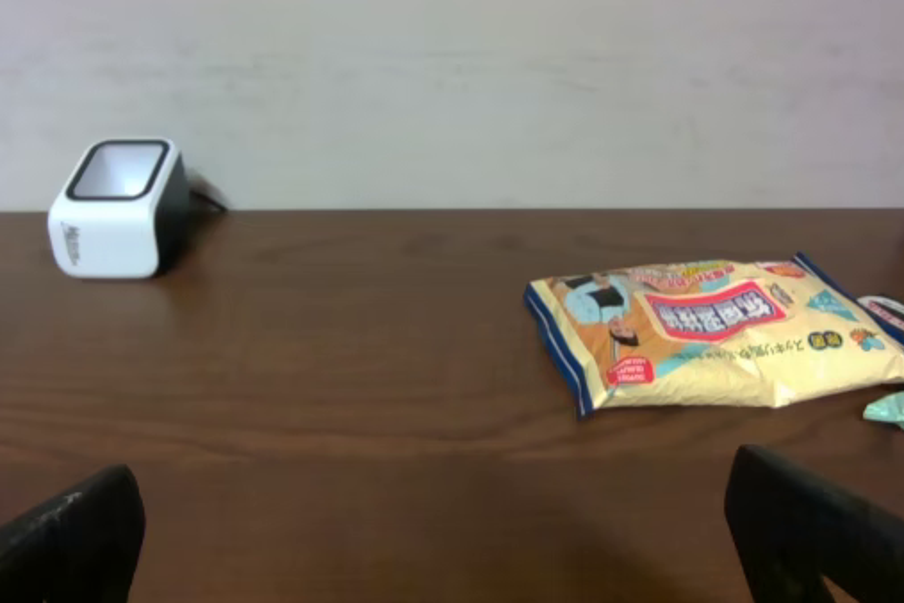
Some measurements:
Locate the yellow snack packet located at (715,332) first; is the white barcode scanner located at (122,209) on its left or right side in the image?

left

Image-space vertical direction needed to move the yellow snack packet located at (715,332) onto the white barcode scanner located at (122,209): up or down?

up

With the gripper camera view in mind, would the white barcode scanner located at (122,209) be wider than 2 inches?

Yes

